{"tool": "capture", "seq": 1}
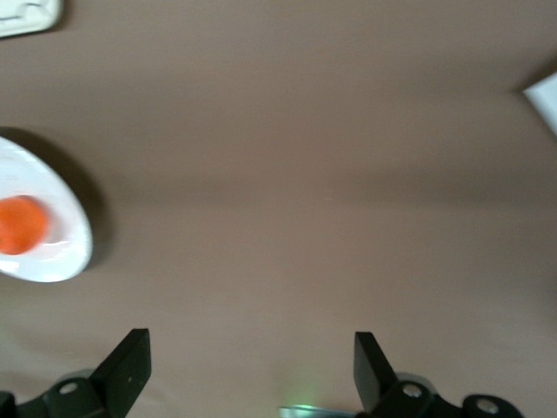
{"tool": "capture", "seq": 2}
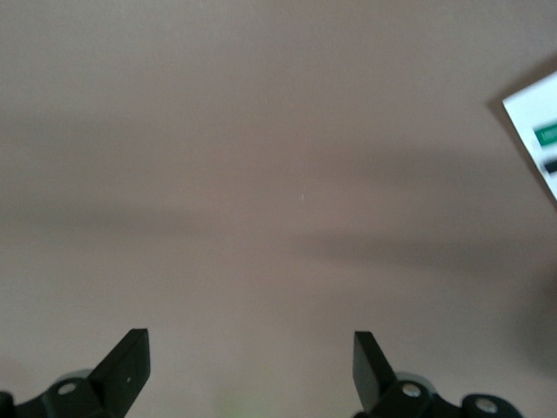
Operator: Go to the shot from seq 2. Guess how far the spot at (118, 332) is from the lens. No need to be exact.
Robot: ~47 cm
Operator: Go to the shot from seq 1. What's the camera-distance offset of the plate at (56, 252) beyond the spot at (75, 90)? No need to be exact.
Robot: ~11 cm
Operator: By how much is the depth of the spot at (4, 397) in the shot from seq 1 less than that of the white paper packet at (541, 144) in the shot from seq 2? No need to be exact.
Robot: 22 cm
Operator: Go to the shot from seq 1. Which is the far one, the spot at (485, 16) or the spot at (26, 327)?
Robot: The spot at (26, 327)
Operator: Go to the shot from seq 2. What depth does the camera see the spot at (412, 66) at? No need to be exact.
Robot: ~32 cm
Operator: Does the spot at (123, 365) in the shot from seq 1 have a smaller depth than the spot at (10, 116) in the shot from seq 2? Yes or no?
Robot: Yes
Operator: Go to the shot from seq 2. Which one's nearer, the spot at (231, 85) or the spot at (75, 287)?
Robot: The spot at (231, 85)
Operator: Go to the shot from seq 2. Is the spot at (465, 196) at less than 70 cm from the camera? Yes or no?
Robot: Yes
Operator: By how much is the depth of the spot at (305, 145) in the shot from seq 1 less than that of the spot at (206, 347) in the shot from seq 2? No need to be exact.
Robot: 10 cm
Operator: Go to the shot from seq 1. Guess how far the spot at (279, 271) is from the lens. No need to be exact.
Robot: ~46 cm
